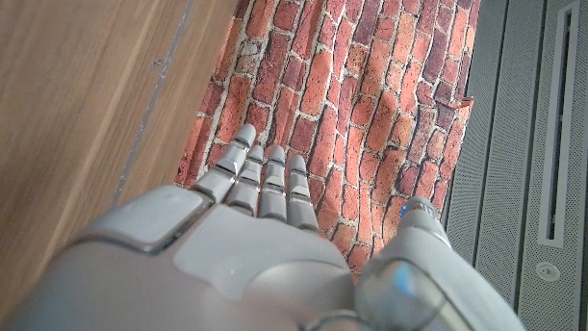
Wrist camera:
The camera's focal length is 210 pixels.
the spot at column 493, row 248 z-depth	114.2 centimeters
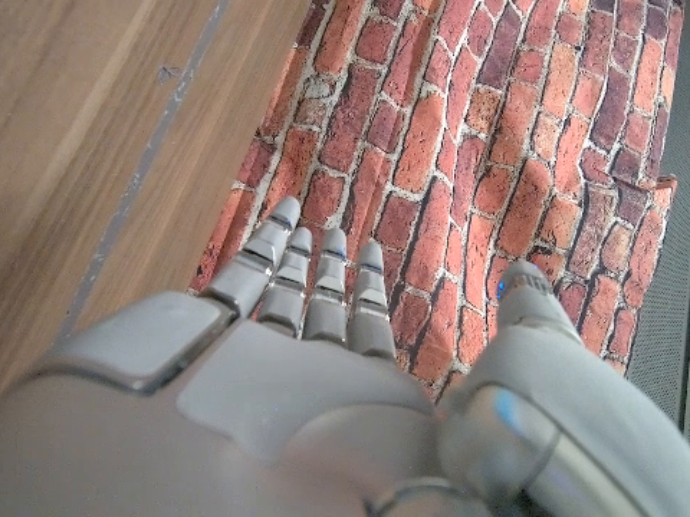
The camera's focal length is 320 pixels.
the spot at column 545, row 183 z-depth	62.0 centimeters
